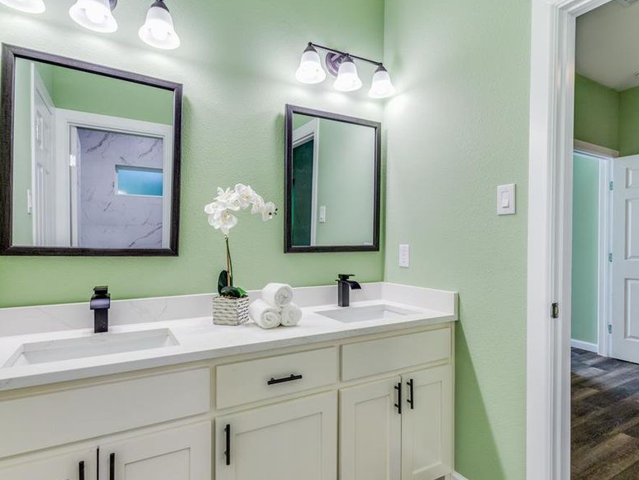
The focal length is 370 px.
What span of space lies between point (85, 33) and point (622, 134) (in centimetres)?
423

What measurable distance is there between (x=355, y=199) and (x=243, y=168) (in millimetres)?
654

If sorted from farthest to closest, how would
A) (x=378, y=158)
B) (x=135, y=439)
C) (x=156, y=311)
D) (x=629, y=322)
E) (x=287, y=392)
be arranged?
1. (x=629, y=322)
2. (x=378, y=158)
3. (x=156, y=311)
4. (x=287, y=392)
5. (x=135, y=439)

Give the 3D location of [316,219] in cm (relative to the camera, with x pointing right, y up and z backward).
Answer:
(-2, 11, -198)

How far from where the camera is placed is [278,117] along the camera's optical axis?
1.88 m

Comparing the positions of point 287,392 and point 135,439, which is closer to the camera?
point 135,439

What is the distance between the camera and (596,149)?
322 cm

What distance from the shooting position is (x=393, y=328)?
153 centimetres

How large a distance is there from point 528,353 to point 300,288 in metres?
1.05

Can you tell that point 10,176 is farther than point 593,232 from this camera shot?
No

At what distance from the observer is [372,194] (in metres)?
2.13

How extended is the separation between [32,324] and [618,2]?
340cm

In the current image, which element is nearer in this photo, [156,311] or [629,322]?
[156,311]

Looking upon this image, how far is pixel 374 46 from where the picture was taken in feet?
7.17

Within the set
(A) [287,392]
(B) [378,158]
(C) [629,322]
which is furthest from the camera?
(C) [629,322]

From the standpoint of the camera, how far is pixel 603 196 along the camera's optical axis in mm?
3546

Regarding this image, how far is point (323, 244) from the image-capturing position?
2.00 meters

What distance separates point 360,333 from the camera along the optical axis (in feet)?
4.76

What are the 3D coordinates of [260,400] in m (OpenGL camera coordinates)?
(-0.20, -0.55, -1.27)

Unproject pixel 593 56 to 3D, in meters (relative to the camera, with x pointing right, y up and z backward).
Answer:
(2.14, 1.43, -2.87)

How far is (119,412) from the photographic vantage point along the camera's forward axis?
107 cm

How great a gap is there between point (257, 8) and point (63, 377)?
176cm

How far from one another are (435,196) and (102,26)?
1.58m
